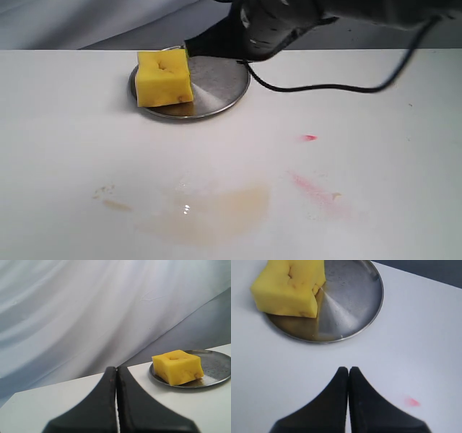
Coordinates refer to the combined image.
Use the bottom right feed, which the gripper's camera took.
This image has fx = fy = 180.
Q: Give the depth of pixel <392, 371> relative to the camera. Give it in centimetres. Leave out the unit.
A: 34.2
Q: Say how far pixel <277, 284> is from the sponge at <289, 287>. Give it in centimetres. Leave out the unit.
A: 2.0
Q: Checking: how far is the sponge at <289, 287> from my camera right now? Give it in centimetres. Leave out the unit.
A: 31.6
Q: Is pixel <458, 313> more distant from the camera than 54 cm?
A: no
